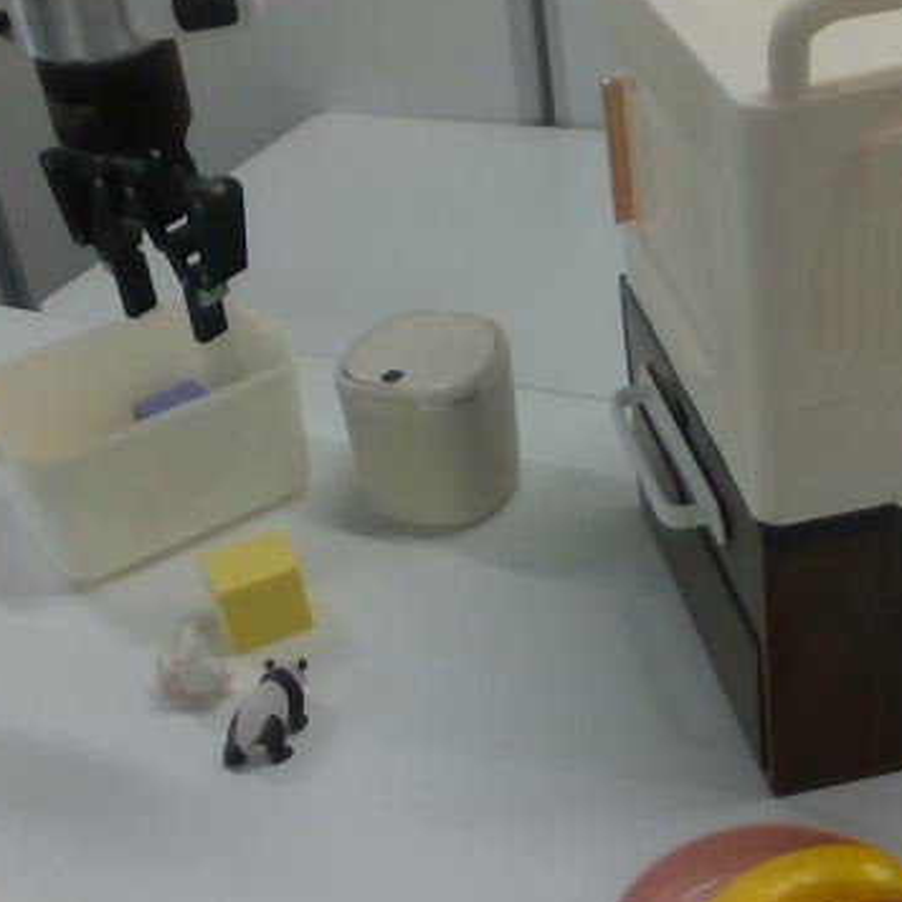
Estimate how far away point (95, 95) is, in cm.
79.6
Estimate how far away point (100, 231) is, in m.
0.885
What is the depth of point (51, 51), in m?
0.779
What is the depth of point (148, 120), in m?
0.811
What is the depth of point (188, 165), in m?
0.838
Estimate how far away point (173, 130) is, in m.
0.824
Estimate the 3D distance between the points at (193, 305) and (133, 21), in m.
0.168
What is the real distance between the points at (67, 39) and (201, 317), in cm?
17.6
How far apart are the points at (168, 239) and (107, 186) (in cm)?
4.7
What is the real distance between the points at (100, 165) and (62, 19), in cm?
10.9
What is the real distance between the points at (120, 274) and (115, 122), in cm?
12.8
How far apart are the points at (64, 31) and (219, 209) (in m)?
0.118
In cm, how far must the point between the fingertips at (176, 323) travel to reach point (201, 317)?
4.2
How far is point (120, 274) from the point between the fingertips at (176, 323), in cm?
4.3
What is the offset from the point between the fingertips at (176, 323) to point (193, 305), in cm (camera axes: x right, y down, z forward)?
1.8, -0.6, -4.1
